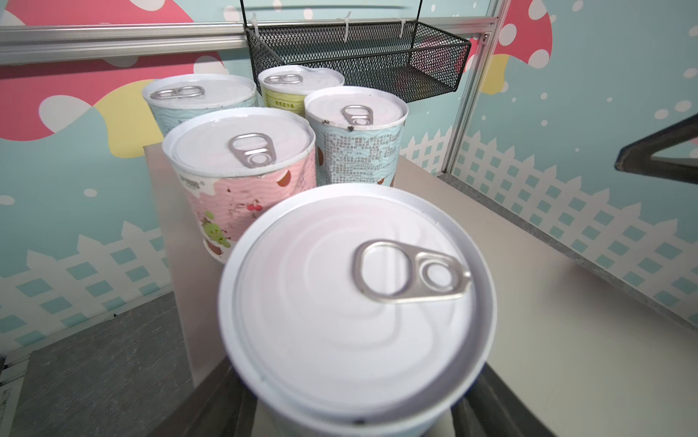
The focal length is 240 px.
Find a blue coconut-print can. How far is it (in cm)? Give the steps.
Position in the image: (180, 97)
Opposite edges: (151, 110), (248, 79)
Span in pixels = √((248 − 151)² + (110 − 79)²) = 102 px
Physical span ≈ 7.5 cm
Depth = focal length × physical span / span in pixels = 240 × 7.5 / 102 = 17.6 cm
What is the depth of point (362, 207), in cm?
9.3
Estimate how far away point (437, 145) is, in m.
0.867
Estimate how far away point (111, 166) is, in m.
0.391
